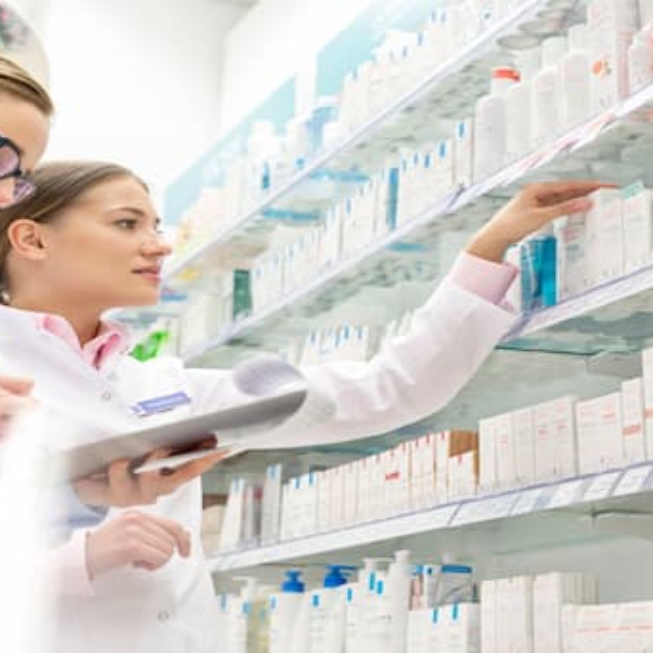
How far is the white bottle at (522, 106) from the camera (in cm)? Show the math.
Endpoints: (523, 52), (517, 160)
True size ~ 23.4 cm
Size in the image = sqrt((523 - 517)**2 + (160 - 52)**2) = 108 px
Focal length ~ 1450 px
Depth = focal length * true size / size in the image = 1450 * 23.4 / 108 = 314.2 cm
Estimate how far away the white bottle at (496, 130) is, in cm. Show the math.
Endpoints: (501, 66), (484, 178)
True size ~ 25.2 cm
Size in the image = sqrt((501 - 484)**2 + (178 - 66)**2) = 113 px
Depth = focal length * true size / size in the image = 1450 * 25.2 / 113 = 323.4 cm
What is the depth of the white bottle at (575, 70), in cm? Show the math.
Endpoints: (574, 25), (576, 126)
True size ~ 20.3 cm
Size in the image = sqrt((576 - 574)**2 + (126 - 25)**2) = 101 px
Depth = focal length * true size / size in the image = 1450 * 20.3 / 101 = 291.4 cm
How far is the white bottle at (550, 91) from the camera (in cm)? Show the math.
Endpoints: (549, 38), (543, 144)
True size ~ 22.2 cm
Size in the image = sqrt((549 - 543)**2 + (144 - 38)**2) = 106 px
Depth = focal length * true size / size in the image = 1450 * 22.2 / 106 = 303.7 cm
